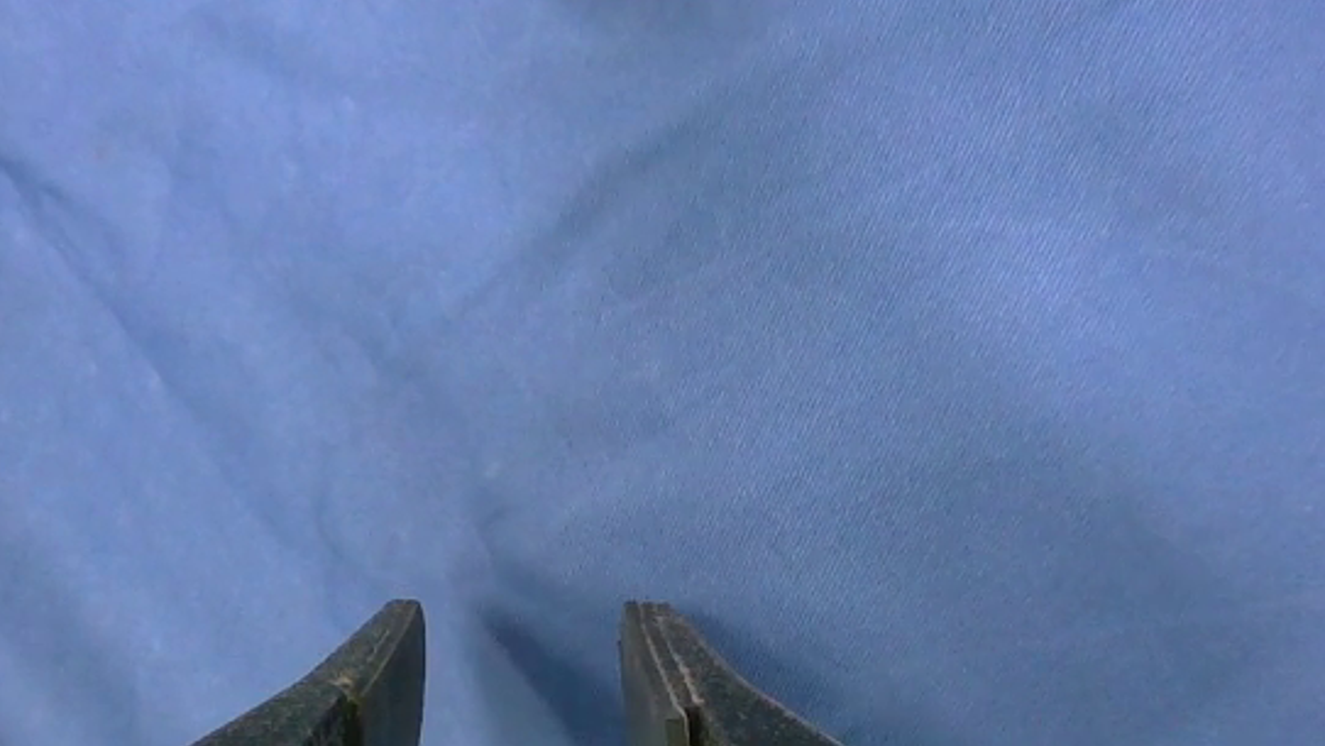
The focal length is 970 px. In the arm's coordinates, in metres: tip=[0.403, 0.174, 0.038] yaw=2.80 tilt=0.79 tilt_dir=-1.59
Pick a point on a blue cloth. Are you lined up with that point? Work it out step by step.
Blue cloth: pixel (847, 287)
Spot straight below the gripper: (547, 600)
Offset right in the image ≈ 0.046 m
Offset up in the image ≈ 0.050 m
Image right, in the arm's axes = (cos(yaw), sin(yaw)) = (cos(2.80), sin(2.80)) = (-0.942, 0.335)
Image up, in the arm's axes = (-sin(yaw), cos(yaw)) = (-0.335, -0.942)
Move = offset right · image right + offset up · image up = 0.046 · (-0.942, 0.335) + 0.050 · (-0.335, -0.942) = (-0.060, -0.032) m
Target = tip + move = (0.403, 0.174) + (-0.060, -0.032) = (0.343, 0.142) m
Distance to move = √((-0.060)² + (-0.032)²) = 0.068 m
Lined up (within 0.02 m)? 0.068 ≥ 0.02, so no
